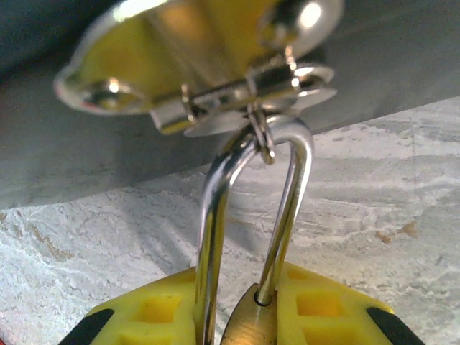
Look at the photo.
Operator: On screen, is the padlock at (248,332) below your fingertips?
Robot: Yes.
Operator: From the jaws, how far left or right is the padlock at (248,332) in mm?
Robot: For the padlock at (248,332): 3 mm right.
